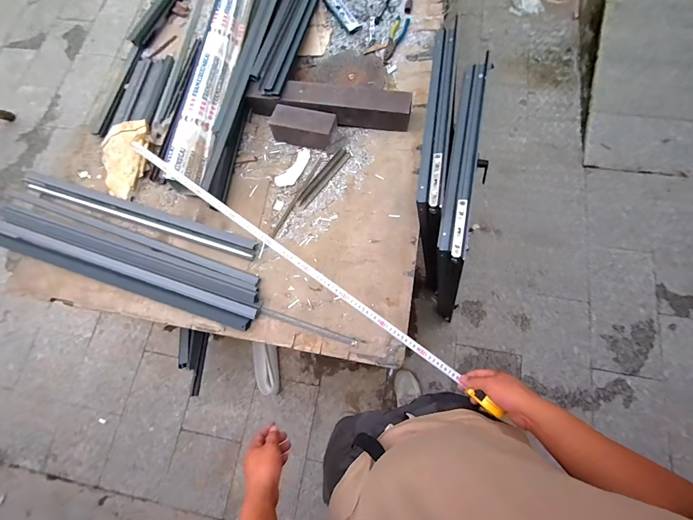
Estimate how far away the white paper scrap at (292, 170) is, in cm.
101.3
